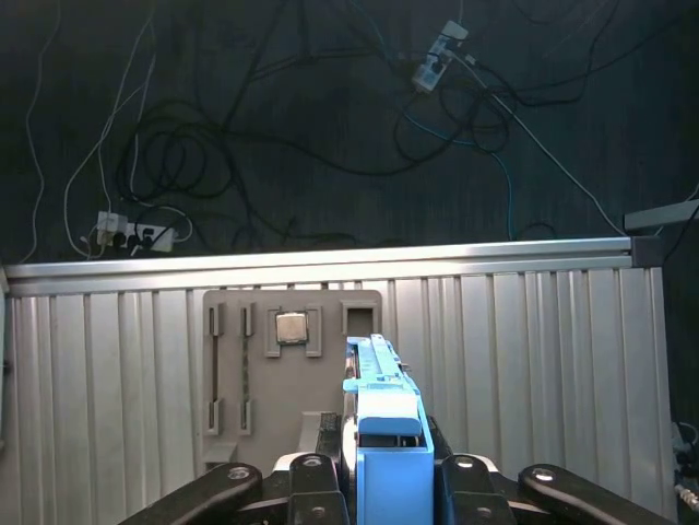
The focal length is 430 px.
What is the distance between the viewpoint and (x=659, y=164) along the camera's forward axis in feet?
4.457

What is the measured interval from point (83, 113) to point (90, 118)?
2.7 cm

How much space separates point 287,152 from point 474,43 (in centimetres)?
68.6

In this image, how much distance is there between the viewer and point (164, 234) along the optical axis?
4.361 feet

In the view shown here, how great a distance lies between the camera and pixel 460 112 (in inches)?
53.52

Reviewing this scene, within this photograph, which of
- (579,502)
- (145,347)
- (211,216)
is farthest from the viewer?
(211,216)

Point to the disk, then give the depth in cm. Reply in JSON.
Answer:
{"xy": [388, 438], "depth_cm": 11.7}

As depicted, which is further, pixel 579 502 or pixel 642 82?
pixel 642 82

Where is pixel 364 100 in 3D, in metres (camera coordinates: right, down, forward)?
(0.046, -0.524, 1.351)

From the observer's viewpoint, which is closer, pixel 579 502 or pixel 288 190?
pixel 579 502

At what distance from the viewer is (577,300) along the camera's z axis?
1.708 feet

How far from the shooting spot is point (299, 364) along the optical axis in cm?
49.8

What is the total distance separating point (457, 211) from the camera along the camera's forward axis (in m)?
1.357

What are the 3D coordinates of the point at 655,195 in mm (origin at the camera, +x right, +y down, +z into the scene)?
(975, -230, 1360)

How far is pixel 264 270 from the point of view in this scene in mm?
511

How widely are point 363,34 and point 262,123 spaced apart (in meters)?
0.420

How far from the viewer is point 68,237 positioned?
4.354ft

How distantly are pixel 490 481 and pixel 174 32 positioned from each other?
62.35 inches
